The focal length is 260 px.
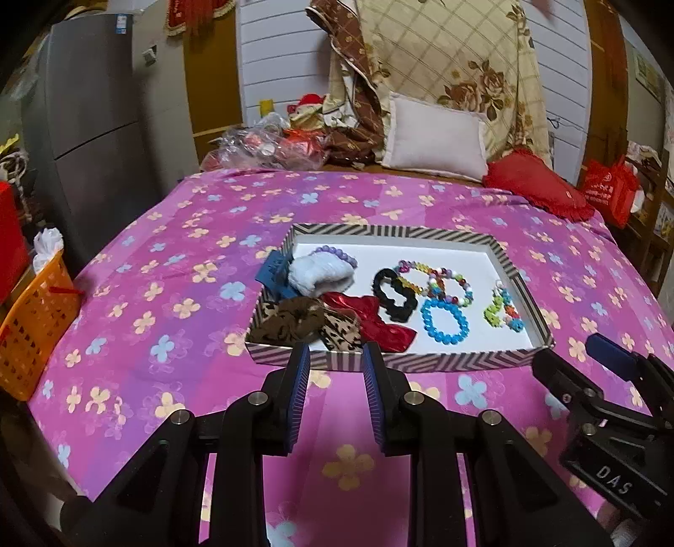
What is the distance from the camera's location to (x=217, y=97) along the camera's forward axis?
0.96m

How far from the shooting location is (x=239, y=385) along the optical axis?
231 mm

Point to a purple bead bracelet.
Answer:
(337, 254)

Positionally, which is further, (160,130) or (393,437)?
(160,130)

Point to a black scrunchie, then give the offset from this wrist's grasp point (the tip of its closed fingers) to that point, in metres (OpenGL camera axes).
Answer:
(394, 295), offset (0.072, 0.019, -0.190)

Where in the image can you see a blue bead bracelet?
(445,322)

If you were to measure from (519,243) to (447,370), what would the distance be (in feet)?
1.17

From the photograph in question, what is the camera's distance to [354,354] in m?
0.22

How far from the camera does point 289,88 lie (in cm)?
92.7

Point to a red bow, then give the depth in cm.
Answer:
(379, 322), 26.8 cm

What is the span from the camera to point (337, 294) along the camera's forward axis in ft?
0.93

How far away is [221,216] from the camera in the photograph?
0.52 m

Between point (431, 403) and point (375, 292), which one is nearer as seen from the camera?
point (431, 403)

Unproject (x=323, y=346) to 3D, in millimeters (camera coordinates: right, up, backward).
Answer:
(-15, -66, -263)

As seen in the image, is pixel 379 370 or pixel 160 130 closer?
pixel 379 370

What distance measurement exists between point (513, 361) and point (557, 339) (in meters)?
0.11

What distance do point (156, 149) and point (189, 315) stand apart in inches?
61.78

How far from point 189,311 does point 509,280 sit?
44.9 cm

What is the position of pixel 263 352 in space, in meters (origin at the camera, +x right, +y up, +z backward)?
(-0.069, -0.065, -0.231)

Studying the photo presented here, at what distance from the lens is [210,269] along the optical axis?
0.37 meters

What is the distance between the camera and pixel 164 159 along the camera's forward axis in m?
1.23

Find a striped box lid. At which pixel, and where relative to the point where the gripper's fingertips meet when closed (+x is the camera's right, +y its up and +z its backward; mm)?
[459, 362], offset (116, -41, -89)

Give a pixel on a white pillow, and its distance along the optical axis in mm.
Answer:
(434,139), 802 mm
